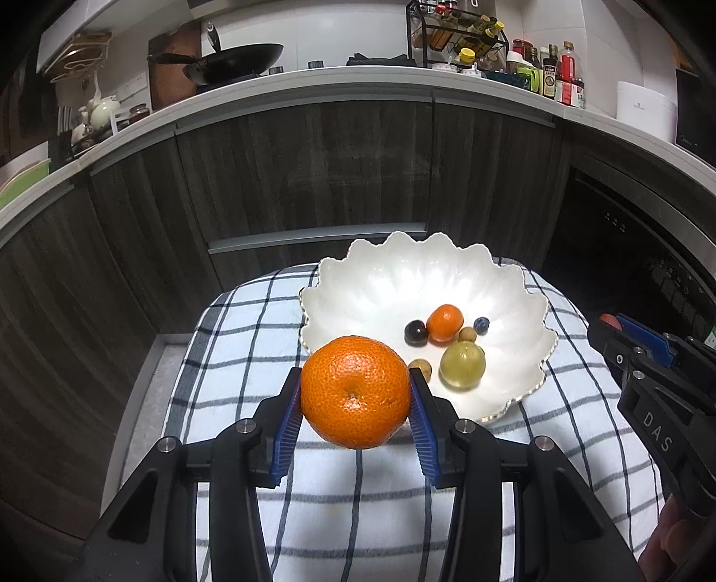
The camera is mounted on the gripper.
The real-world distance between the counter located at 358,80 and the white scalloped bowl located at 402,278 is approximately 40 cm.
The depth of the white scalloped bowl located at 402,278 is 38 cm.
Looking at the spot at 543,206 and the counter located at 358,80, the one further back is the spot at 543,206.
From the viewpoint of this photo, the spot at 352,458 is 22 cm away.
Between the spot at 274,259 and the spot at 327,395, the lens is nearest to the spot at 327,395.
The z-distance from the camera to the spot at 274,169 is 54 cm.
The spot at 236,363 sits 30 cm from the camera.
